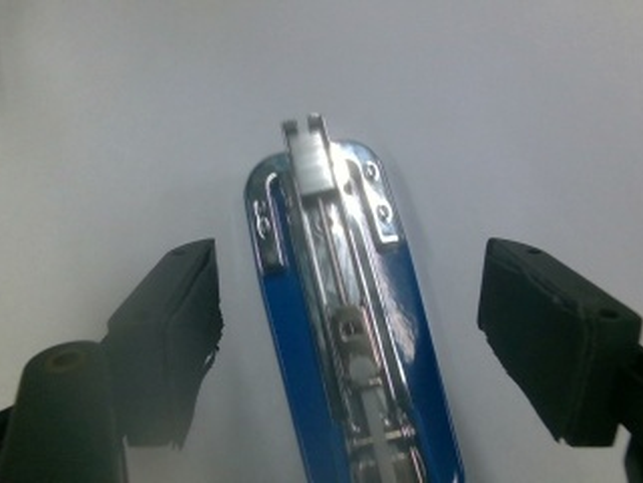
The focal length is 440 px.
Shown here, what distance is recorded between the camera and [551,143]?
17.8cm

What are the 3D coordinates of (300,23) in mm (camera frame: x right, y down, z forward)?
(-10, -107, 213)

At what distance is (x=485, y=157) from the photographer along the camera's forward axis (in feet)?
0.58

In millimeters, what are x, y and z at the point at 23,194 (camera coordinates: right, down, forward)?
(-134, -21, 192)

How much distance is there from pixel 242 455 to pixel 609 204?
16.2 centimetres

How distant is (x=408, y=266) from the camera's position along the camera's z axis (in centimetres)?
15.3

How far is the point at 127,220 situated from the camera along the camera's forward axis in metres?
0.18

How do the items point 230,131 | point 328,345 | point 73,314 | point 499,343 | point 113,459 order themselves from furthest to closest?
1. point 230,131
2. point 73,314
3. point 328,345
4. point 499,343
5. point 113,459

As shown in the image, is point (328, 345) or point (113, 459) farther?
point (328, 345)

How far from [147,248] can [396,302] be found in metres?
0.10

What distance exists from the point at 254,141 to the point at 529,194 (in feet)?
0.38

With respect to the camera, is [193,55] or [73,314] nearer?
[73,314]

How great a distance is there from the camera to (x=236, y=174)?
186mm

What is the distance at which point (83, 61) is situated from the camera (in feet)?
0.71

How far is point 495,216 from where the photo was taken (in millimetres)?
169

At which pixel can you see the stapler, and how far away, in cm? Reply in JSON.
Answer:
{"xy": [338, 302], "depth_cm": 13.6}

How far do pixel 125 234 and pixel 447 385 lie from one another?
0.14 meters

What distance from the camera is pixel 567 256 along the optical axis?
161 millimetres
